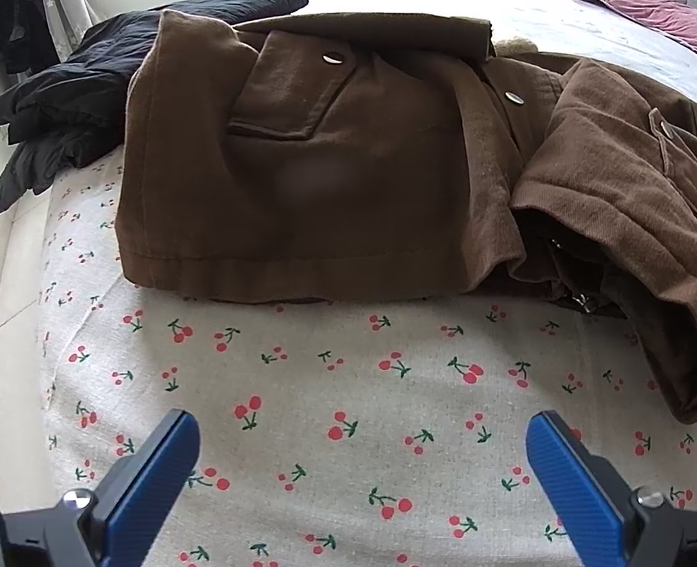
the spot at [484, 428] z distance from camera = 6.4 inches
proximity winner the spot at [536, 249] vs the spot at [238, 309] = The spot at [536, 249]
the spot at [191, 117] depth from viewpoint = 7.7 inches
